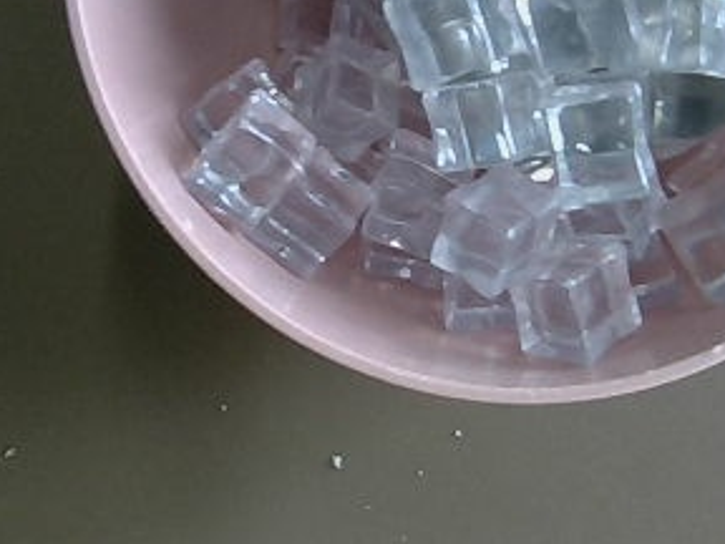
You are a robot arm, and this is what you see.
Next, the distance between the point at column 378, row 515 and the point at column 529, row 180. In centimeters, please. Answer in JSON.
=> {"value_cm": 13}
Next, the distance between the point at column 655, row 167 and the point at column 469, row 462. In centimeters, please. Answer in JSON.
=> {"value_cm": 12}
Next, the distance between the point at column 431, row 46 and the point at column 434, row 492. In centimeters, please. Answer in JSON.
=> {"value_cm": 15}
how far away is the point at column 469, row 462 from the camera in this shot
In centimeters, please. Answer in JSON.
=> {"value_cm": 35}
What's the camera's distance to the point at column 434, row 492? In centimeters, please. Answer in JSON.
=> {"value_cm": 35}
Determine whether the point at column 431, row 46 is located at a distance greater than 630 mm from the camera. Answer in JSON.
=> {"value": false}
